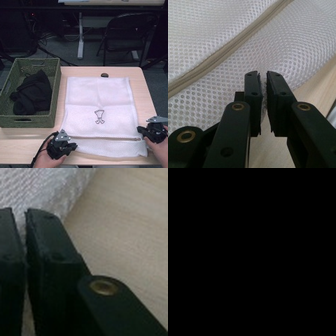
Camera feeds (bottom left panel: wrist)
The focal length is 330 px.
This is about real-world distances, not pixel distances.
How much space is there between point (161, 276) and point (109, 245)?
23mm

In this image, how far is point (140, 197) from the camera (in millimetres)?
160

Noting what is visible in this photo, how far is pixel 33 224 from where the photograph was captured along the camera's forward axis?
0.092m

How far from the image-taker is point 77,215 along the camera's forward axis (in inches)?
5.98

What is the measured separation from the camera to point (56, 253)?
79mm

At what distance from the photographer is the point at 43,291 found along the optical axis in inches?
3.04

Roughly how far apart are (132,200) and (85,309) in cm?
9.9

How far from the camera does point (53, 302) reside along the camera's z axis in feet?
0.256

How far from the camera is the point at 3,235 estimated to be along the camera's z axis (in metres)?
0.084

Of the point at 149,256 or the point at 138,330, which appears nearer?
the point at 138,330

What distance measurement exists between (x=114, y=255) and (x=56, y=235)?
0.216ft

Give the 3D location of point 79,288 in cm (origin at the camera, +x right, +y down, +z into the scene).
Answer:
(-0.1, 0.8, 7.3)

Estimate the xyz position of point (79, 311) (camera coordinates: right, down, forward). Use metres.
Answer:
(-0.001, 0.012, 0.072)

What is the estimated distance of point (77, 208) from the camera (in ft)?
0.501

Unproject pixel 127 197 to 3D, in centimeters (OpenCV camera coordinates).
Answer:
(1.9, -2.5, 15.9)

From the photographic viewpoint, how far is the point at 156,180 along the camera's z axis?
0.164 meters

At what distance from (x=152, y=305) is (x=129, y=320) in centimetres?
8.2
